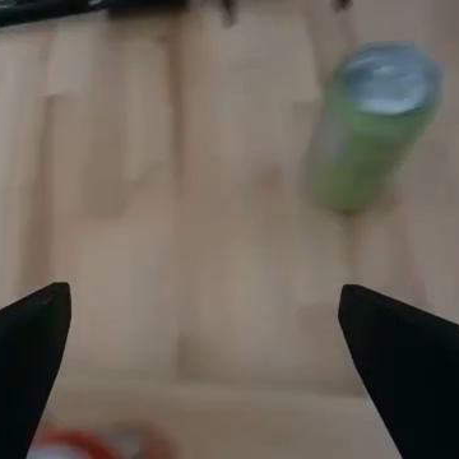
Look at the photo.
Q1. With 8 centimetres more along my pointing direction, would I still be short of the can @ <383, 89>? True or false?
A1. true

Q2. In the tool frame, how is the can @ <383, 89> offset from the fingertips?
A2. 0.114 metres right, then 0.053 metres up, then 0.161 metres forward

